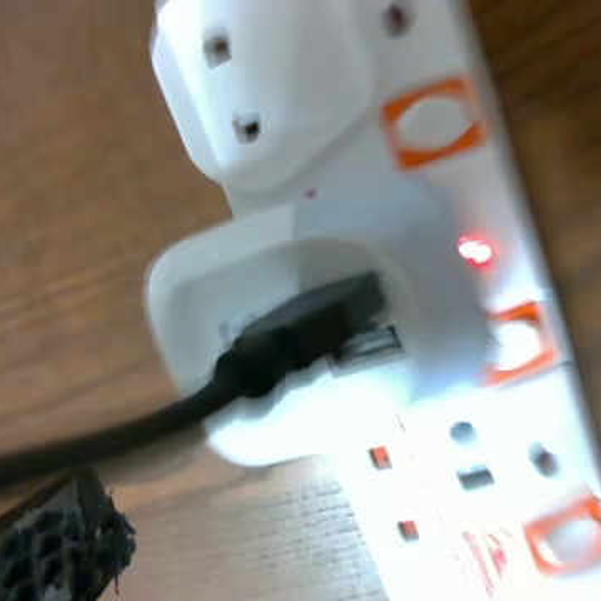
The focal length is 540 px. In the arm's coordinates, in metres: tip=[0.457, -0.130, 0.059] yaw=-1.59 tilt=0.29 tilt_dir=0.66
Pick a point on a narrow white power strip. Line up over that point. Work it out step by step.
Narrow white power strip: pixel (486, 503)
Going straight down, the gripper lands at: (407, 362)
Error right in the picture ~ 0.026 m
Error up in the picture ~ -0.031 m
Picture right, in the arm's axes = (cos(yaw), sin(yaw)) = (cos(-1.59), sin(-1.59)) = (-0.019, -1.000)
Picture up, in the arm's axes = (-sin(yaw), cos(yaw)) = (1.000, -0.019)
Move = error right * picture right + error up * picture up = 0.026 * (-0.019, -1.000) + (-0.031) * (1.000, -0.019) = (-0.031, -0.025) m
Target = tip + move = (0.457, -0.130) + (-0.031, -0.025) = (0.426, -0.155) m
Distance to move = sqrt((-0.031)**2 + (-0.025)**2) = 0.040 m
Lined up already (within 0.02 m)? 0.040 >= 0.02, so no
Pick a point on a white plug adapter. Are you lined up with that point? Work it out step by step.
White plug adapter: pixel (229, 272)
Going straight down, the gripper lands at: (407, 362)
Error right in the picture ~ -0.028 m
Error up in the picture ~ 0.036 m
Picture right, in the arm's axes = (cos(yaw), sin(yaw)) = (cos(-1.59), sin(-1.59)) = (-0.019, -1.000)
Picture up, in the arm's axes = (-sin(yaw), cos(yaw)) = (1.000, -0.019)
Move = error right * picture right + error up * picture up = -0.028 * (-0.019, -1.000) + 0.036 * (1.000, -0.019) = (0.037, 0.027) m
Target = tip + move = (0.457, -0.130) + (0.037, 0.027) = (0.494, -0.103) m
Distance to move = sqrt(0.037**2 + 0.027**2) = 0.046 m
Lined up (within 0.02 m)? 0.046 >= 0.02, so no
